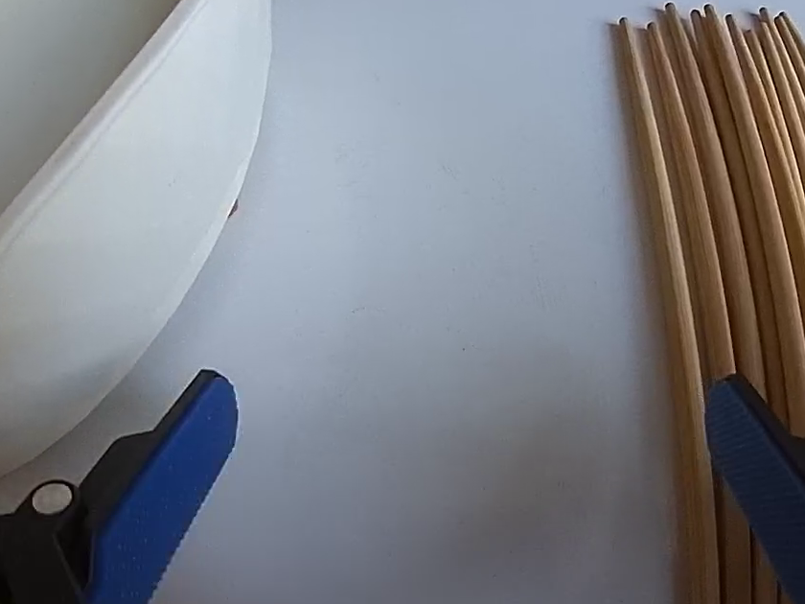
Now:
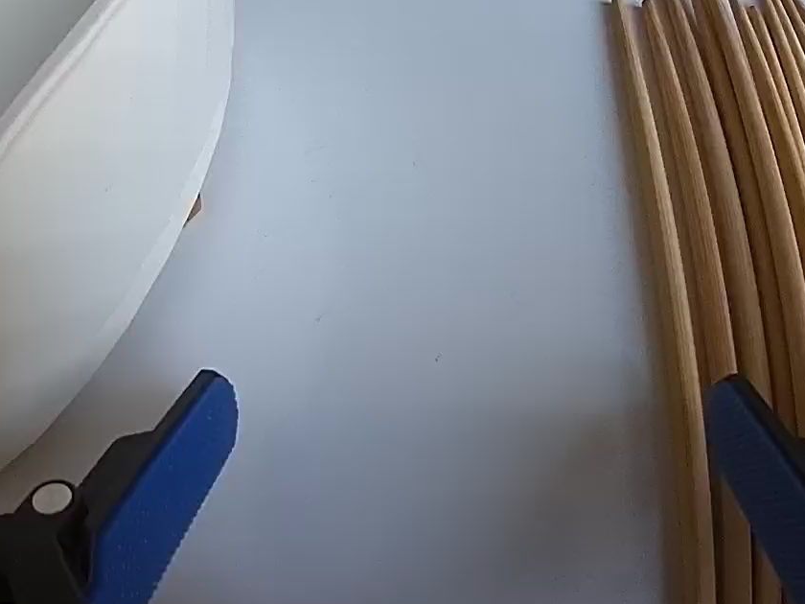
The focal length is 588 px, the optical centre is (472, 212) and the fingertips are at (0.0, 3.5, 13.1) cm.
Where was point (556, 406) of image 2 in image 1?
[569, 398]
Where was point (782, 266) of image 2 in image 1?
[775, 273]
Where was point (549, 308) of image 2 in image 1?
[563, 307]
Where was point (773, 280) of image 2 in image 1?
[767, 287]
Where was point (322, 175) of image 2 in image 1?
[351, 181]
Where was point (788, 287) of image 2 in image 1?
[781, 293]
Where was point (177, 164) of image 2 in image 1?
[224, 166]
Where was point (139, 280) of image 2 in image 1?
[184, 274]
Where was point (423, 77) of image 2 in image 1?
[442, 90]
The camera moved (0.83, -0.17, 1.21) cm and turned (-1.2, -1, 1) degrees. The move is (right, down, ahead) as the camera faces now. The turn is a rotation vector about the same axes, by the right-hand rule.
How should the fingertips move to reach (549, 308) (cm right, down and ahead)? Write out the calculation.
Match in image 1: (563, 307)
Lens distortion: small
Without the rotation = (563, 307) rotated by (1.2, 1, -1) degrees = (575, 293)
Parallax in x = 575 - 549 = 26 px
Pixels from centre = 575 - 472 = 103 px
Depth = (focal length × move right - pixels from centre × move ahead) / parallax = (588 × 0.83 - 103 × 1.21) / 26 = (488.04 - 124.63) / 26 = 363.41 / 26 = 14.0 cm
Right of the camera = (x - centre x) × depth / focal length = (549 - 472) × 14.0 / 588 = 1.8 cm
Down from the camera = (y - centre y) × depth / focal length = (308 - 212) × 14.0 / 588 = 2.3 cm
Offset = (right, down, depth) - fingertips = (1.8, 2.3, 14.0) - (0.0, 3.5, 13.1) = (1.8, -1.2, 0.9) cm
Is that point where the fingertips would close? maybe
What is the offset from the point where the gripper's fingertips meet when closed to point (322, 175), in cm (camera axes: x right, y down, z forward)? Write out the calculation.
Match in image 1: (351, 181)
Lens distortion: small
Without the rotation = (351, 181) rotated by (1.2, 1, -1) degrees = (361, 171)
Parallax in x = 361 - 322 = 39 px
Pixels from centre = 361 - 472 = -111 px
Depth = (focal length × move right - pixels from centre × move ahead) / parallax = (588 × 0.83 - (-111) × 1.21) / 39 = (488.04 - (-134.31)) / 39 = 622.35 / 39 = 16.0 cm
Right of the camera = (x - centre x) × depth / focal length = (322 - 472) × 16.0 / 588 = -4.1 cm
Down from the camera = (y - centre y) × depth / focal length = (175 - 212) × 16.0 / 588 = -1.0 cm
Offset = (right, down, depth) - fingertips = (-4.1, -1.0, 16.0) - (0.0, 3.5, 13.1) = (-4.1, -4.5, 2.9) cm
Is that point where the fingertips would close? no
